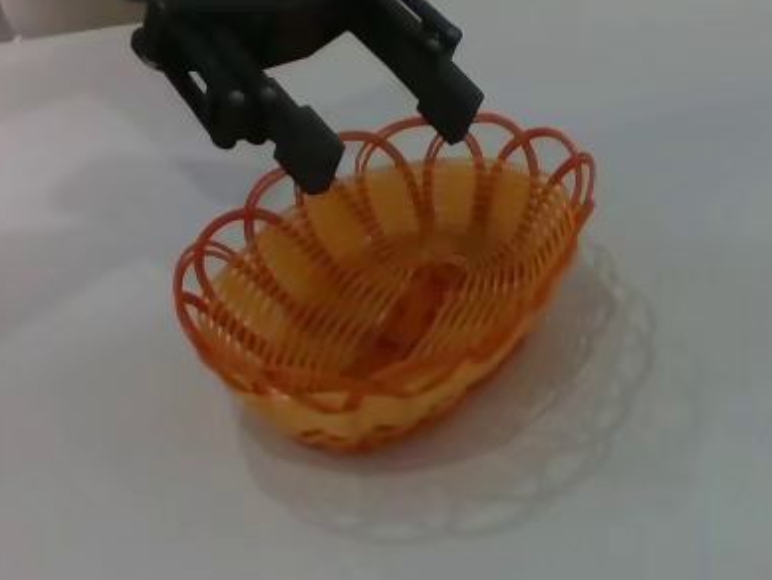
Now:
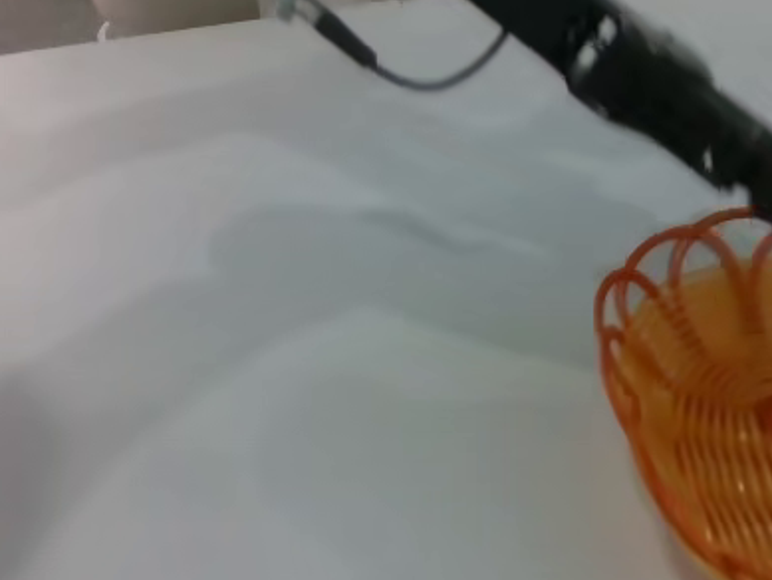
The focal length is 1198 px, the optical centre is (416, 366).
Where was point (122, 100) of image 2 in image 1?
[29, 96]
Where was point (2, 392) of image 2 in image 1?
out of view
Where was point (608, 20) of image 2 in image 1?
moved
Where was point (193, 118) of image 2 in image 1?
[101, 112]
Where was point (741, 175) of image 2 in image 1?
moved
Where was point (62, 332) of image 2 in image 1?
out of view
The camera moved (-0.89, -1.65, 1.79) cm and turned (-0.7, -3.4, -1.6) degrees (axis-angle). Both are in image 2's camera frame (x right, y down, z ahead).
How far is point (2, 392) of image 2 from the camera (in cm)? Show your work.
In image 1: out of view, so can't triangulate
Estimated depth ≈ 42.3 cm
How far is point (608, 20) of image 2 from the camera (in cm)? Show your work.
In image 1: it moved, so can't triangulate
Estimated depth ≈ 35.3 cm
